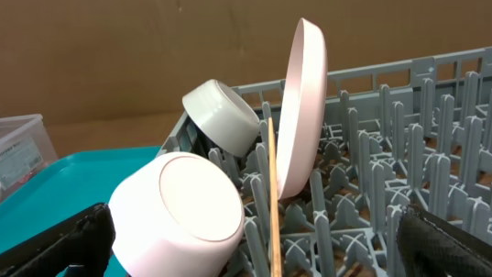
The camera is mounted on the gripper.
* **side shift to align with the wooden chopstick @ column 276, row 238:** 1.9 cm to the right.
* **gripper approach distance the wooden chopstick @ column 276, row 238:** 11.5 cm.
* **left or right from the jaws to the grey dish rack @ column 396, row 159:** Right.
* **the wooden chopstick @ column 276, row 238 up/down offset (gripper frame):** 13.6 cm down.
